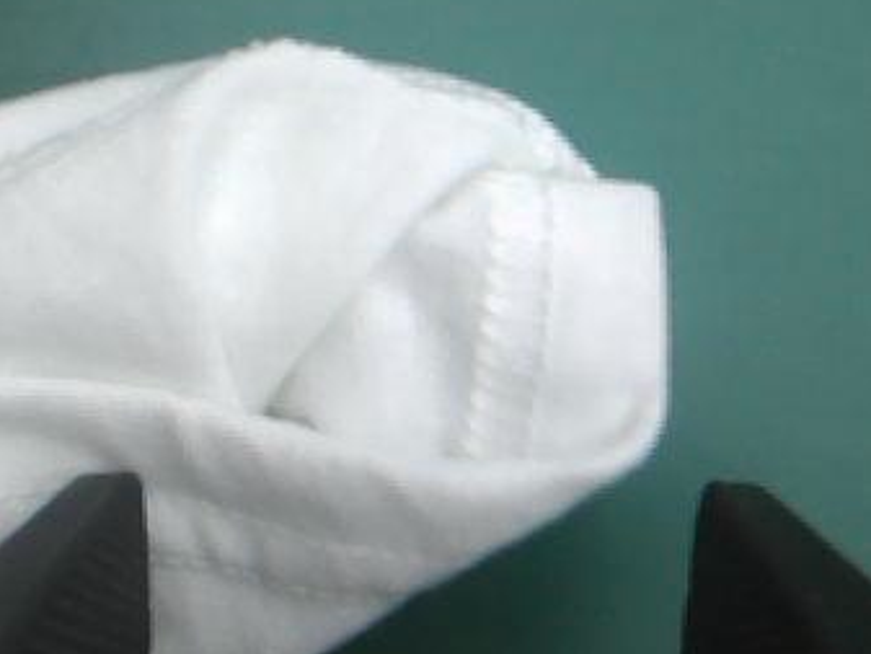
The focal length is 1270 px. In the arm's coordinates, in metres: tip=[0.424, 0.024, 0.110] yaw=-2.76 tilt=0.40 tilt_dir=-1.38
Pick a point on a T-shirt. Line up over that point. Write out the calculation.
T-shirt: at (99, 295)
Where the gripper would land: (417, 562)
Gap right in the picture ≈ -0.032 m
Gap up in the picture ≈ 0.026 m
Picture right, in the arm's axes = (cos(yaw), sin(yaw)) = (cos(-2.76), sin(-2.76)) = (-0.928, -0.372)
Picture up, in the arm's axes = (-sin(yaw), cos(yaw)) = (0.372, -0.928)
Move = gap right × picture right + gap up × picture up = -0.032 × (-0.928, -0.372) + 0.026 × (0.372, -0.928) = (0.039, -0.012) m
New position = tip + move = (0.424, 0.024) + (0.039, -0.012) = (0.463, 0.012) m
Distance to move = √(0.039² + (-0.012)²) = 0.041 m
Lined up already (within 0.02 m)? 0.041 ≥ 0.02, so no
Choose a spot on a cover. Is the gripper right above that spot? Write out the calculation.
Cover: at (383, 295)
Where the gripper would land: (417, 562)
Gap right in the picture ≈ -0.003 m
Gap up in the picture ≈ 0.026 m
Picture right, in the arm's axes = (cos(yaw), sin(yaw)) = (cos(-2.76), sin(-2.76)) = (-0.928, -0.372)
Picture up, in the arm's axes = (-sin(yaw), cos(yaw)) = (0.372, -0.928)
Move = gap right × picture right + gap up × picture up = -0.003 × (-0.928, -0.372) + 0.026 × (0.372, -0.928) = (0.012, -0.023) m
New position = tip + move = (0.424, 0.024) + (0.012, -0.023) = (0.436, 0.001) m
Distance to move = √(0.012² + (-0.023)²) = 0.026 m
Lined up (within 0.02 m)? 0.026 ≥ 0.02, so no
